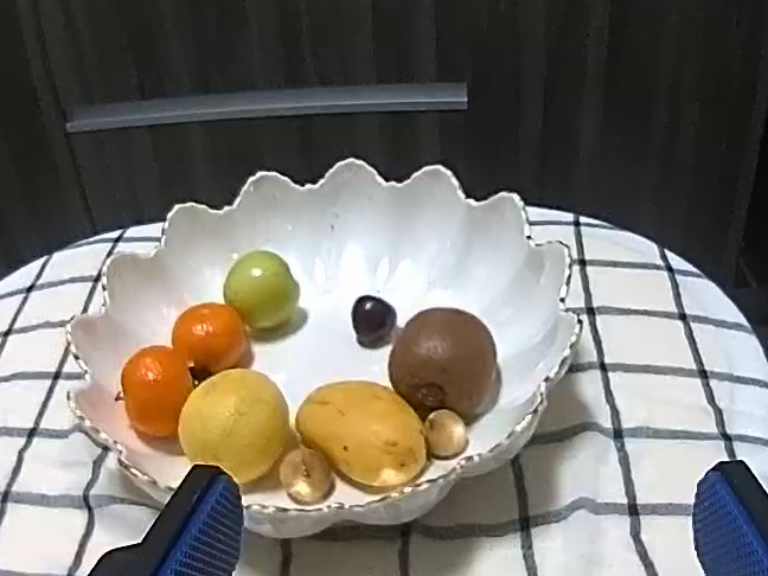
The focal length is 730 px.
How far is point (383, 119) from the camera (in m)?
0.96
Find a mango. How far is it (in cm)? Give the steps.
Pixel: (364, 435)
Edge pixels: (334, 469), (399, 397)
Span in pixels = √((399 - 334)² + (469 - 397)²) = 97 px
Physical span ≈ 4.9 cm
Depth = focal length · physical span / span in pixels = 730 · 4.9 / 97 = 36.9 cm
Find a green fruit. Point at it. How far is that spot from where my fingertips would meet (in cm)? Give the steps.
Where the fingertips would meet: pixel (471, 478), depth ≈ 12.9 cm
Green fruit: pixel (261, 290), depth ≈ 44.0 cm
Ahead = object depth - fingertip depth = 44.0 - 12.9 = 31.1 cm
Right of the fingertips ≈ -12.7 cm
Down from the fingertips ≈ -2.8 cm
Total distance = √(ahead² + right² + down²) = √(31.1² + (-12.7)² + (-2.8)²) = 33.7 cm
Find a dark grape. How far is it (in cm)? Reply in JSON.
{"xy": [373, 317], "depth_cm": 44.2}
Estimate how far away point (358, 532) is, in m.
0.35
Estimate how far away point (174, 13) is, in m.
0.87
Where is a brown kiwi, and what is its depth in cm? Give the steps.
Pixel: (441, 364)
Edge pixels: (390, 354), (500, 375)
Span in pixels = √((500 - 390)² + (375 - 354)²) = 112 px
Physical span ≈ 6.0 cm
Depth = focal length · physical span / span in pixels = 730 · 6.0 / 112 = 39.1 cm
